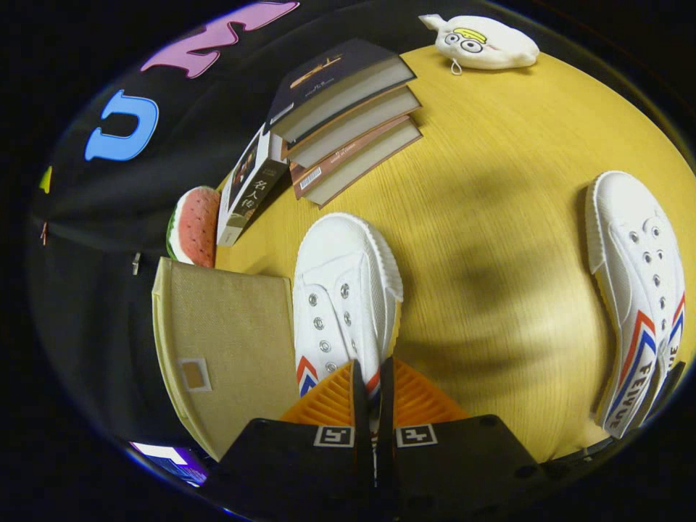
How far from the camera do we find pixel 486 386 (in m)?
0.154

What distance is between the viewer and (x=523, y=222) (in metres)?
0.160

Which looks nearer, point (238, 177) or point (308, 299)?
point (308, 299)

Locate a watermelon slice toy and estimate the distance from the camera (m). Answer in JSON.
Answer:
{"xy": [193, 226], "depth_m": 0.507}

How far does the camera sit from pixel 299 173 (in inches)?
11.69

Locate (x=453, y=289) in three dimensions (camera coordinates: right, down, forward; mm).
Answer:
(92, 28, 192)

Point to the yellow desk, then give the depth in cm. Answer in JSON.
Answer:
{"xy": [485, 217], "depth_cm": 18.3}

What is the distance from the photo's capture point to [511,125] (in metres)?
0.170

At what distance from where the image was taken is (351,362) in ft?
0.413

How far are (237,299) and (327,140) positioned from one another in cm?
22.9

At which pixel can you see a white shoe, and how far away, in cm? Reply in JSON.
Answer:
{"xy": [345, 293], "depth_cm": 13.8}

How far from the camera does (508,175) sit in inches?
6.77

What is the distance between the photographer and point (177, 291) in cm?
19.0

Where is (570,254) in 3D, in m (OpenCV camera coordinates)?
(0.179, -0.009, 0.129)

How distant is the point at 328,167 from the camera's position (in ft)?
0.867

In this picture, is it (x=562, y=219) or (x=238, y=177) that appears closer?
(x=562, y=219)

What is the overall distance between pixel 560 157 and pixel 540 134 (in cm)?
4.0

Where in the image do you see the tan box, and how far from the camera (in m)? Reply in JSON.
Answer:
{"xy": [224, 341], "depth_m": 0.216}

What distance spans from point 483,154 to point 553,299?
6.82 inches

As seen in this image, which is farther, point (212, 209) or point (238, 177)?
point (212, 209)

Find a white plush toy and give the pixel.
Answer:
[482,42]

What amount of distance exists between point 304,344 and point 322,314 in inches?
1.23
